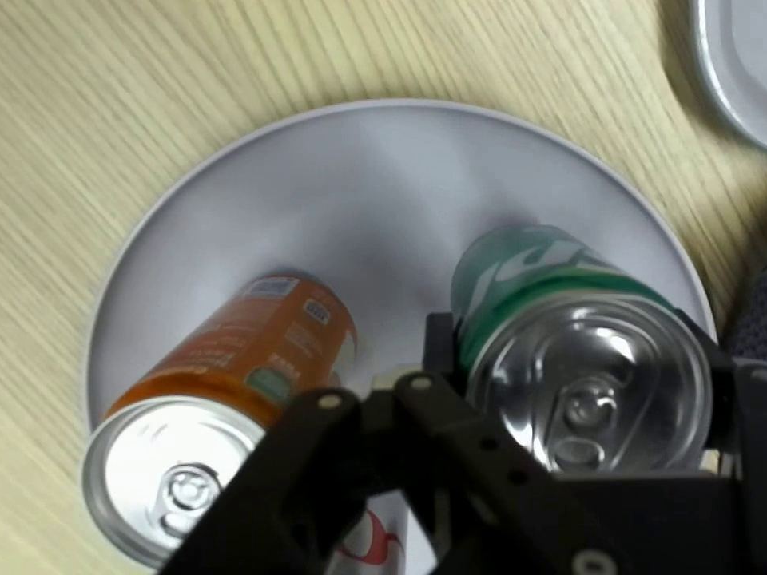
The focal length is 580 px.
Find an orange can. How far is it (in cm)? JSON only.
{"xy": [267, 344], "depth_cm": 17.3}
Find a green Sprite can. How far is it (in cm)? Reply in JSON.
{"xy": [548, 272], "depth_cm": 14.9}
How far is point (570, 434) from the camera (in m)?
0.138
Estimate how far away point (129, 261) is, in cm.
22.3
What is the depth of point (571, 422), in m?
0.138
